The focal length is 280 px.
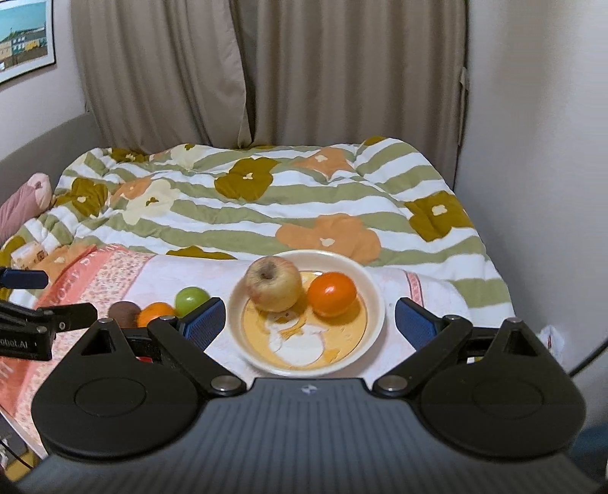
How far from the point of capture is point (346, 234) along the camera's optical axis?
0.771m

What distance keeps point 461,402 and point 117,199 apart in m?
1.293

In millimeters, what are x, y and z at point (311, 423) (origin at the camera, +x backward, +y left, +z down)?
(-45, -1, 36)

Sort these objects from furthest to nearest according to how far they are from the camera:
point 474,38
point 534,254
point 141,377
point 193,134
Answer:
point 193,134, point 474,38, point 534,254, point 141,377

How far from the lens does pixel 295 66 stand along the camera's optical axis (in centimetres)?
114.1

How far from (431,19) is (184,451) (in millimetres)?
1461

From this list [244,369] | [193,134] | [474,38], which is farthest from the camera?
[193,134]

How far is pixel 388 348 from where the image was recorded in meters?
0.315

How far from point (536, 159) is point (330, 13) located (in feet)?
3.357

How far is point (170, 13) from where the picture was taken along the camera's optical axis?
969 millimetres

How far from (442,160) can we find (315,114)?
681 mm

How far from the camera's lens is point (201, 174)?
1131 millimetres

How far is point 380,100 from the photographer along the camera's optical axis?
121.5cm

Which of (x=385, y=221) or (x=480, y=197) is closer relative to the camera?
(x=385, y=221)

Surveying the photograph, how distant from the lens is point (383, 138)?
1.120m

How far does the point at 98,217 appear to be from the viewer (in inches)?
36.96

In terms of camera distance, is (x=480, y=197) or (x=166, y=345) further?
(x=480, y=197)

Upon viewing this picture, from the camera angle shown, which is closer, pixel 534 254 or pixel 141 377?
pixel 141 377

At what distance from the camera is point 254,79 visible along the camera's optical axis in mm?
1160

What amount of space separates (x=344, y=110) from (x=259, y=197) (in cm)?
65.9

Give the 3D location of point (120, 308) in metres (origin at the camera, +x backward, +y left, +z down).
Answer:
(-0.330, 0.265, 0.106)

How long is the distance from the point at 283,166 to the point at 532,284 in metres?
0.950

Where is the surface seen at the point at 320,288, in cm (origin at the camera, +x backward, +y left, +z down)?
(-33.8, -1.6, 6.6)
